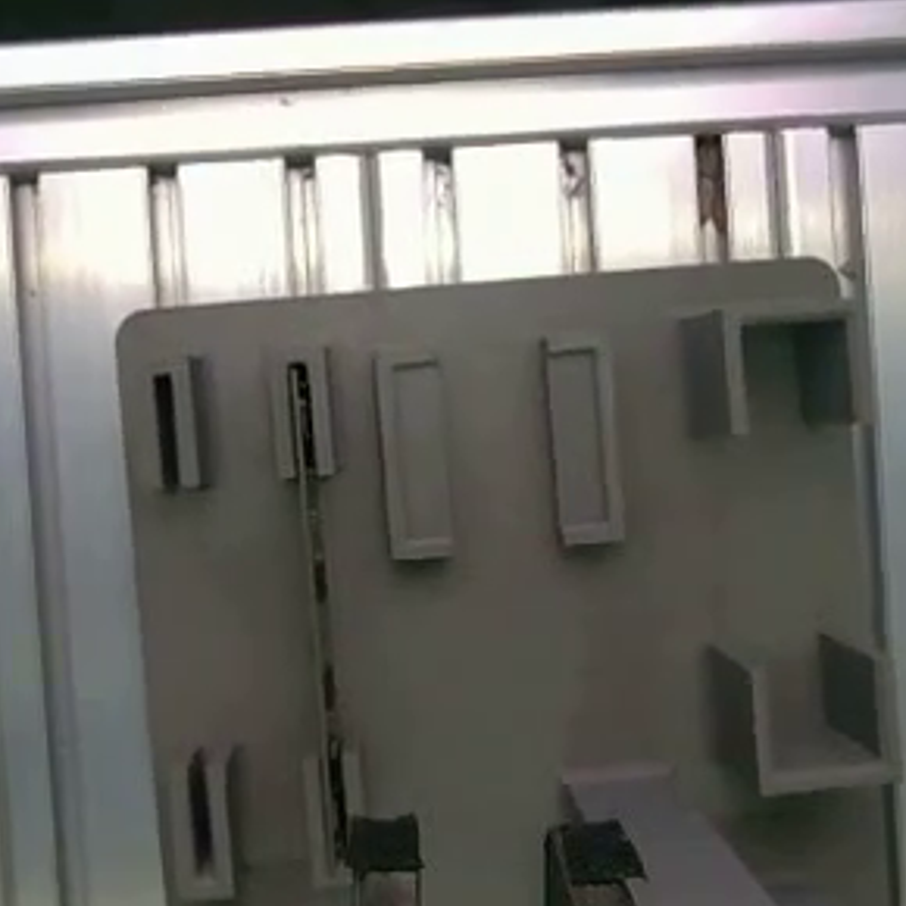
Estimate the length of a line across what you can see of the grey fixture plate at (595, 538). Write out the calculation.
Real span ≈ 20.7 cm
Edge pixels: (147, 686), (873, 628)
Apparent span = √((873 − 147)² + (686 − 628)²) = 728 px
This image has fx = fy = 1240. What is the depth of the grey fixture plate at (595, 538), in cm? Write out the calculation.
Distance = focal length × real span ÷ apparent span = 1240 × 20.7 ÷ 728 = 35.3 cm
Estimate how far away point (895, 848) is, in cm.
36.3
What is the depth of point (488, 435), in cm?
34.8
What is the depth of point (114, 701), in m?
0.355
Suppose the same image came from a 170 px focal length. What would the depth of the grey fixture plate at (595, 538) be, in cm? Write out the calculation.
Distance = focal length × real span ÷ apparent span = 170 × 20.7 ÷ 728 = 4.8 cm
